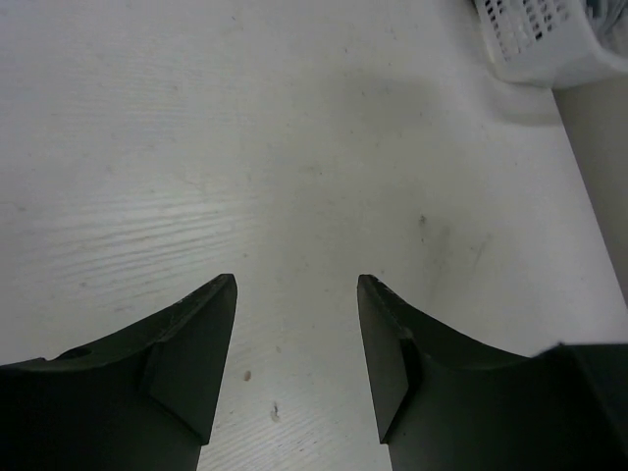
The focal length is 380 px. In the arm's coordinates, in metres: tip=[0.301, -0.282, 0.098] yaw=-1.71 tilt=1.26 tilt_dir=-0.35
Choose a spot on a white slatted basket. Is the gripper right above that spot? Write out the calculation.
White slatted basket: at (540, 40)
Going straight down, the gripper lands at: (215, 308)
Error right in the picture ≈ 0.319 m
Error up in the picture ≈ 0.308 m
Picture right, in the arm's axes = (cos(yaw), sin(yaw)) = (cos(-1.71), sin(-1.71)) = (-0.139, -0.990)
Picture up, in the arm's axes = (-sin(yaw), cos(yaw)) = (0.990, -0.139)
Move = error right · picture right + error up · picture up = 0.319 · (-0.139, -0.990) + 0.308 · (0.990, -0.139) = (0.261, -0.359) m
Target = tip + move = (0.301, -0.282) + (0.261, -0.359) = (0.562, -0.641) m
Distance to move = √(0.261² + (-0.359)²) = 0.444 m
Lined up (within 0.02 m)? 0.444 ≥ 0.02, so no
